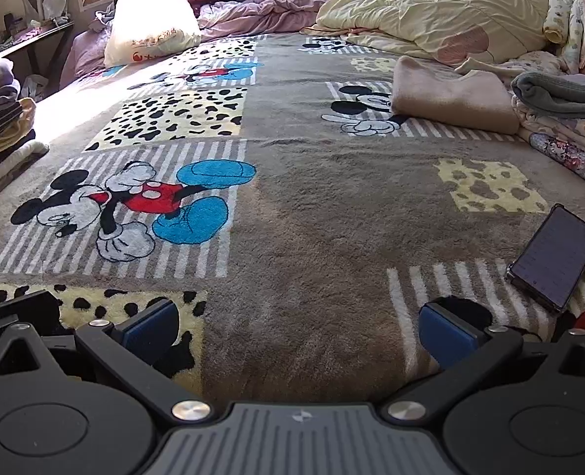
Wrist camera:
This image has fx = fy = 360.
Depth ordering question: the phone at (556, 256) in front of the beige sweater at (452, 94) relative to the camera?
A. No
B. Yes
B
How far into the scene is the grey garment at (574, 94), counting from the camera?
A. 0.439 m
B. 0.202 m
A
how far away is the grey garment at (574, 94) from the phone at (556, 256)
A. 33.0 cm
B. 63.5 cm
A
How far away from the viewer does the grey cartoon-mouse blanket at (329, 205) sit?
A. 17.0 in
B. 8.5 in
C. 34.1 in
A
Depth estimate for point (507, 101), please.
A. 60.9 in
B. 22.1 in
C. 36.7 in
B
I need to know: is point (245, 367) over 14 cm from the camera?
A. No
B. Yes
B
